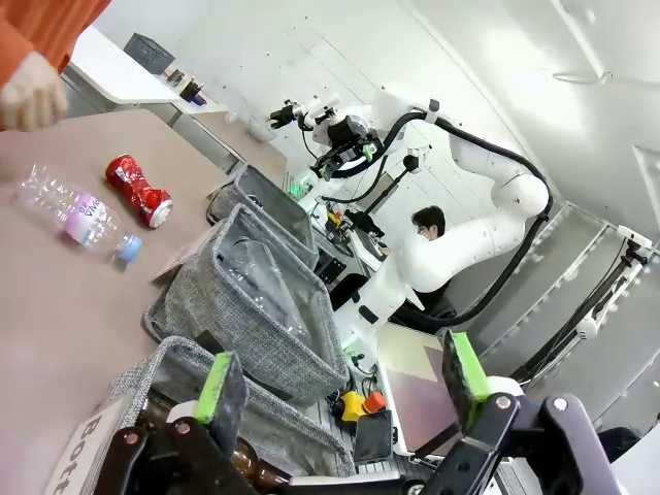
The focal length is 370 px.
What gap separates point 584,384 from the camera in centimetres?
226.6

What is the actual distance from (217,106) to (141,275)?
214.1 centimetres

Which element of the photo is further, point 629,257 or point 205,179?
point 205,179

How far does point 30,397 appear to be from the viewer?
203 millimetres

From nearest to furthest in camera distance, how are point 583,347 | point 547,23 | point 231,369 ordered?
1. point 231,369
2. point 547,23
3. point 583,347

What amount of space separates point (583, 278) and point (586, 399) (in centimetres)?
105.5

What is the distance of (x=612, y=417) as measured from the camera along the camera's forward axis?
1.920 metres

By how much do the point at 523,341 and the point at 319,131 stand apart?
9.399 ft

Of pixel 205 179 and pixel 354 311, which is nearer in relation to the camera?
pixel 205 179

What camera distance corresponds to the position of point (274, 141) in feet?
10.586

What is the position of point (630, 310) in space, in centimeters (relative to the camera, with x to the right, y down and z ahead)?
(239.8, 45.6, 226.7)

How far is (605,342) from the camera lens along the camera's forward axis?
2.309m

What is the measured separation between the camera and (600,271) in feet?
8.510

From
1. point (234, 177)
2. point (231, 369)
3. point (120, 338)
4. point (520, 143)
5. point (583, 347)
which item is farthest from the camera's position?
point (520, 143)

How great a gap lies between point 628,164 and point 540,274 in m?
1.352

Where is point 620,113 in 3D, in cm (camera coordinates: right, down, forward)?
(195.0, -93.8, 183.7)

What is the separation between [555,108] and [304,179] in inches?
82.92

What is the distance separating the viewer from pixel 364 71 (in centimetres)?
308.9

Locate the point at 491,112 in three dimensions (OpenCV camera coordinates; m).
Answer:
(1.576, -1.373, 3.239)

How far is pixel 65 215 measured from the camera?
363 millimetres

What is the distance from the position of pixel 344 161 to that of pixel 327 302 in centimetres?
31.9

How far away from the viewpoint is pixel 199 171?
871 millimetres

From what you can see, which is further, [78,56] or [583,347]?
[583,347]
